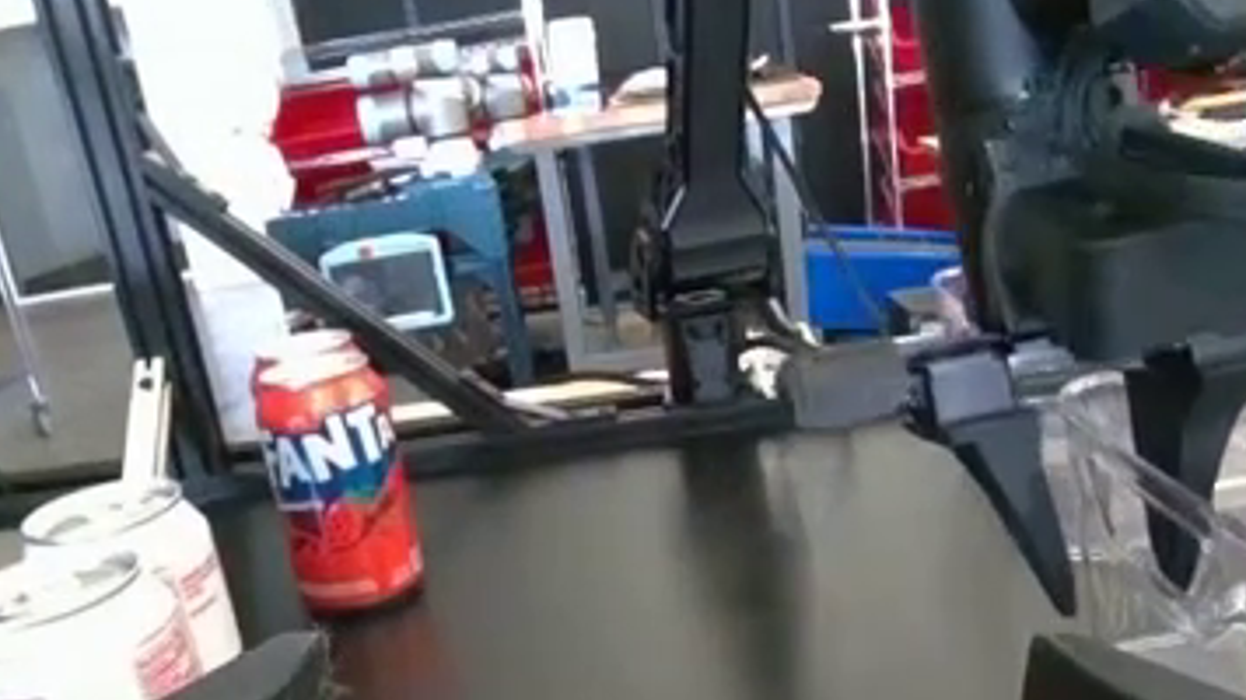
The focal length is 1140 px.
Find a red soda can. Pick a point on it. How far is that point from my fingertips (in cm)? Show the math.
Where the fingertips would meet: pixel (688, 670), depth ≈ 10.9 cm
Red soda can: pixel (327, 400), depth ≈ 53.6 cm
Ahead = object depth − fingertip depth = 53.6 − 10.9 = 42.7 cm
Right of the fingertips ≈ -12.9 cm
Down from the fingertips ≈ -5.5 cm
Total distance = √(ahead² + right² + down²) = √(42.7² + (-12.9)² + (-5.5)²) = 44.9 cm
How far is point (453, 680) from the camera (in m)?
0.494
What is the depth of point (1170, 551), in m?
0.351
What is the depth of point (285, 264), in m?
0.733
